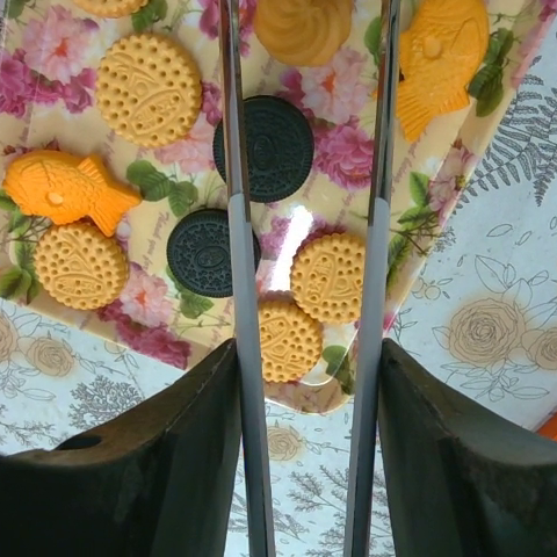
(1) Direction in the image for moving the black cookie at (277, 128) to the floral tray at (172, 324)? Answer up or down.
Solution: down
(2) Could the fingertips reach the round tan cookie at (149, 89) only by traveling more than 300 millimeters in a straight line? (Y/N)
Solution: N
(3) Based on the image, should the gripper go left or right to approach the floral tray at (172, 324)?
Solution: left
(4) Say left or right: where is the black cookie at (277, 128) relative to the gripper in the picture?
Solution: left
